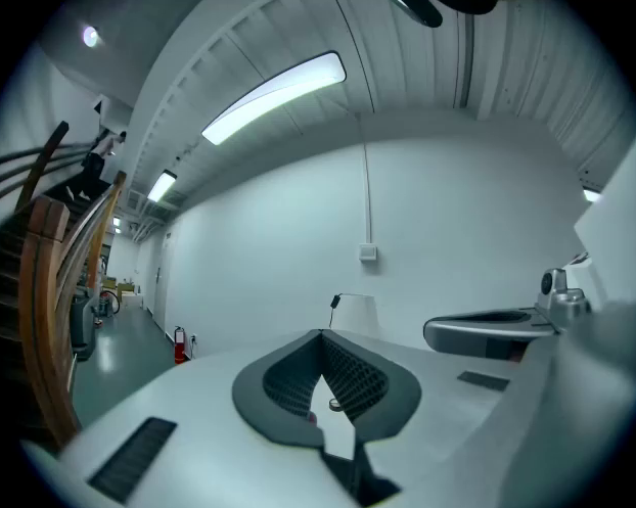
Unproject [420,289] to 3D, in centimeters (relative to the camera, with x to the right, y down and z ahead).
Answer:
(50.0, 17.4, 65.7)

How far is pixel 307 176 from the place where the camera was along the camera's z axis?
1103 millimetres

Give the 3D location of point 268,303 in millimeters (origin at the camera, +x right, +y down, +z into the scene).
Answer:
(-338, 333, 998)

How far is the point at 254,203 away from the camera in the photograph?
4.193 feet

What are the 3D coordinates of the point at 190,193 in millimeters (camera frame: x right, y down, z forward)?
(-2098, -998, 2047)

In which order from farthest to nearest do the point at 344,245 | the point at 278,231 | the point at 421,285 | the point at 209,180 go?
the point at 209,180, the point at 278,231, the point at 344,245, the point at 421,285

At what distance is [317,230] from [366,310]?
57.7 centimetres

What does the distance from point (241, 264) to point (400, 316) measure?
3.809ft

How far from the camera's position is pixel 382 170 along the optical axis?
0.868 meters

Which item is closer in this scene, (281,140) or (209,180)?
(281,140)

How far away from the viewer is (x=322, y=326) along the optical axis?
0.817 m

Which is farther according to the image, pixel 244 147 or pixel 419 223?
pixel 244 147

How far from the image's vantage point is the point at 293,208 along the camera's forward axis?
108.1 cm

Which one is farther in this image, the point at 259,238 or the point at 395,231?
the point at 259,238

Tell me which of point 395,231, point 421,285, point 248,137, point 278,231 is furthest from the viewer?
point 248,137

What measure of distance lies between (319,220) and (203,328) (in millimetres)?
1526

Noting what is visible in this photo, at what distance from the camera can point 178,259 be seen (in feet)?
5.873

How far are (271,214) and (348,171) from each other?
64.8cm

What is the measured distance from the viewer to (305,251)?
963mm

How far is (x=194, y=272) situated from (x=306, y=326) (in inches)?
59.24

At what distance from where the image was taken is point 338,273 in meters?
0.846

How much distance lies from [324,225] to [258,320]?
2.617 feet

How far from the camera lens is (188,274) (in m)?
1.562
